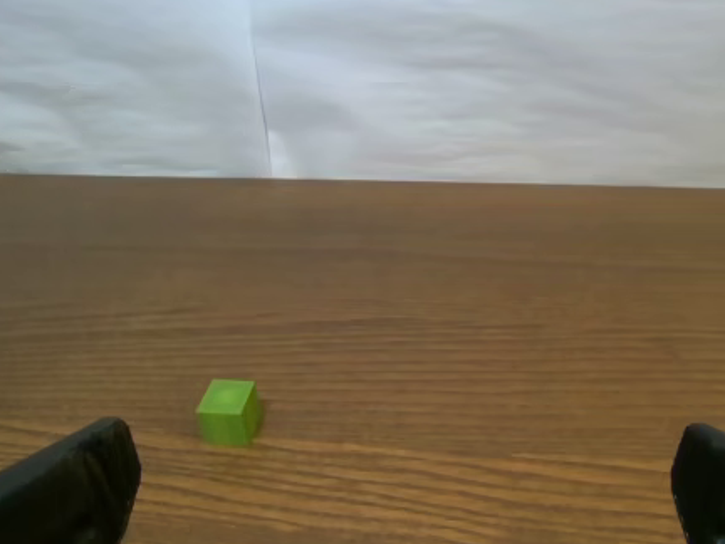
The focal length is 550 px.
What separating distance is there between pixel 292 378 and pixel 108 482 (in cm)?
27.8

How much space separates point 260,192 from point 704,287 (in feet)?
1.475

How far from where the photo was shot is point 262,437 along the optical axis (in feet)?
1.066

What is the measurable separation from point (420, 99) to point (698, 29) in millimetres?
273

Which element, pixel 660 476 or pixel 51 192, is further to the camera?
pixel 51 192

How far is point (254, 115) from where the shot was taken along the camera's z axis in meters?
0.627

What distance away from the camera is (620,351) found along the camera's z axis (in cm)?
36.5

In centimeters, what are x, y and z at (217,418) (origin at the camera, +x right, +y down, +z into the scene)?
(-8.1, 8.2, 31.3)

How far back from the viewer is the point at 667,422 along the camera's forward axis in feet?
1.018

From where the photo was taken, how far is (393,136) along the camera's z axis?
61.0 centimetres

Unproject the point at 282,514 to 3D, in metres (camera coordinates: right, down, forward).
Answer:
(-0.040, 0.124, 0.280)

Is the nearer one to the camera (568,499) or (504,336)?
(568,499)

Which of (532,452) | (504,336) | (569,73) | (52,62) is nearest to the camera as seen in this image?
(532,452)

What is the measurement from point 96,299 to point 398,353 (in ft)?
0.846

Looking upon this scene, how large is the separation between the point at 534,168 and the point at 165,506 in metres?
0.488

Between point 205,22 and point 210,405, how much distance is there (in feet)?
1.422

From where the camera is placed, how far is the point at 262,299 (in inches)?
17.64

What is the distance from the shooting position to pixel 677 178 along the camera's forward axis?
57.5 centimetres

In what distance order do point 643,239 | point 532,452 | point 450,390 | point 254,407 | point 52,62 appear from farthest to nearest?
1. point 52,62
2. point 643,239
3. point 450,390
4. point 254,407
5. point 532,452

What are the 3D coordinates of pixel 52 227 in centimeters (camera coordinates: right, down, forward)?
(-31.3, -4.5, 58.1)

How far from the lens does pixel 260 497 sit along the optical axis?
0.290 m

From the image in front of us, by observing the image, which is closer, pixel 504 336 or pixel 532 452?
pixel 532 452

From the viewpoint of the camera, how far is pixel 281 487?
0.965 ft
